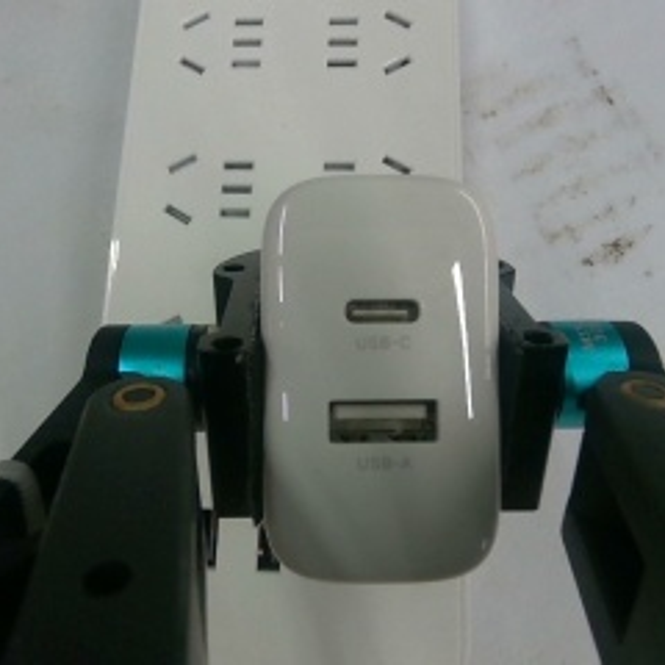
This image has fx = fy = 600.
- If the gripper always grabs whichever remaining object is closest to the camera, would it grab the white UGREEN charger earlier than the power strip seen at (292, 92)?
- Yes.
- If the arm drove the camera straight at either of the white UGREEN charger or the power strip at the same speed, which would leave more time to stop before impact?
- The power strip.
